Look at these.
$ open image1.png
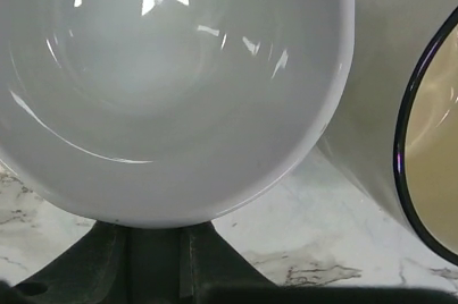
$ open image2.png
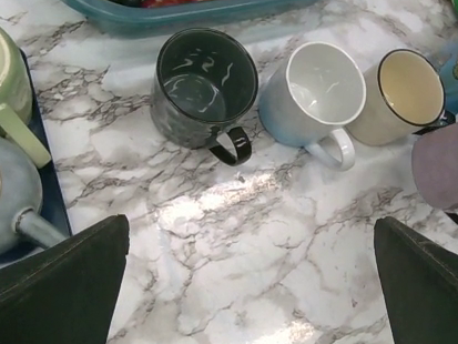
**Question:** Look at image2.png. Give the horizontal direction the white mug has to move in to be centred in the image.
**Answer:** left

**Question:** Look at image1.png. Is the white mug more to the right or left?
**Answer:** left

